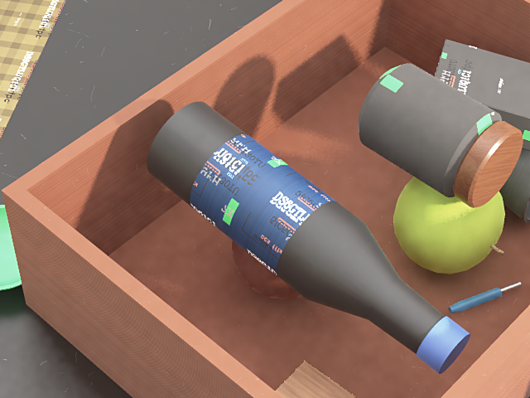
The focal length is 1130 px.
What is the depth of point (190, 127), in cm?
72.5
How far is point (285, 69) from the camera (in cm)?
87.2
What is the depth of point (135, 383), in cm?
73.0
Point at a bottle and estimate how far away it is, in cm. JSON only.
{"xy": [295, 230], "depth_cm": 68.7}
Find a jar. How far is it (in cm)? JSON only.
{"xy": [439, 134], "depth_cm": 72.3}
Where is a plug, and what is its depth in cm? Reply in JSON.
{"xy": [482, 298], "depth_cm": 79.9}
